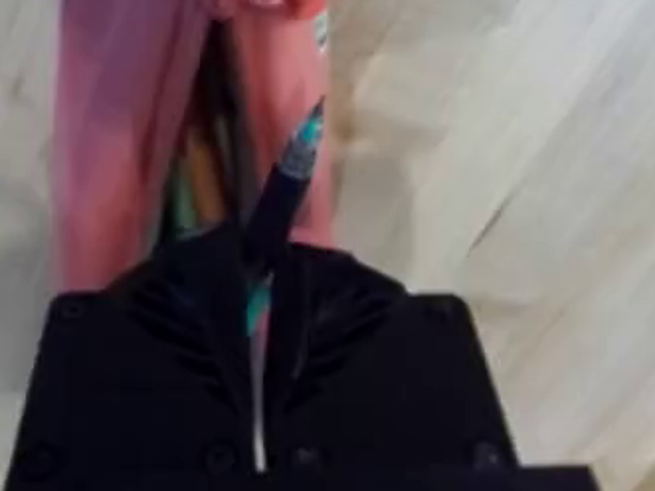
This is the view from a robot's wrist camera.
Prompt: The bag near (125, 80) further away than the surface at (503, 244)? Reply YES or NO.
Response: NO.

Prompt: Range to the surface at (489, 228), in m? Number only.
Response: 0.340

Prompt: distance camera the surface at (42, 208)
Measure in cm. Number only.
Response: 28.6

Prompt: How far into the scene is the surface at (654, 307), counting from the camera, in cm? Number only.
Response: 38.7

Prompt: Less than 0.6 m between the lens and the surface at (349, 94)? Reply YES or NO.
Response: YES.

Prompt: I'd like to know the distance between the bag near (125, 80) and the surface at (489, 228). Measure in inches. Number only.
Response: 7.9

